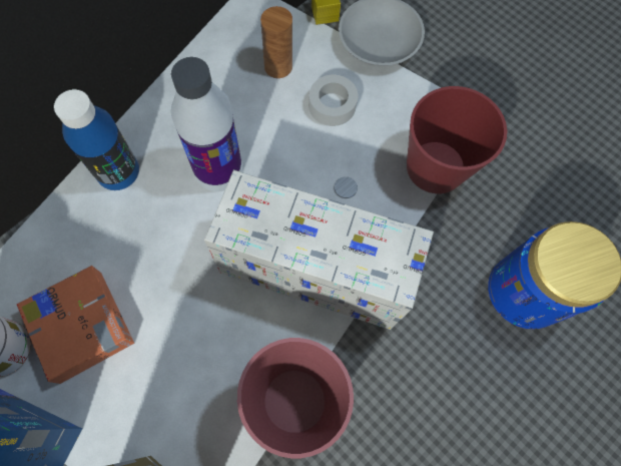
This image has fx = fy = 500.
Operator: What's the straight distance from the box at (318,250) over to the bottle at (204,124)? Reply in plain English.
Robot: A straight line from the box at (318,250) to the bottle at (204,124) would be 14.1 cm long.
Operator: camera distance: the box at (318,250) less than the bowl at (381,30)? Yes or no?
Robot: Yes
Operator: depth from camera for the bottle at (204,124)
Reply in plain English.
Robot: The bottle at (204,124) appears at a camera distance of 42.1 cm.
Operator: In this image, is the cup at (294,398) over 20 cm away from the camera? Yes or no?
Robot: Yes
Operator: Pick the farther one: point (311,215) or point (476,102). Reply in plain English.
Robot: Seen from the camera, of point (311,215) and point (476,102) the further one is point (476,102).
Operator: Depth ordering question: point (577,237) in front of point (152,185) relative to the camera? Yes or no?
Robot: Yes
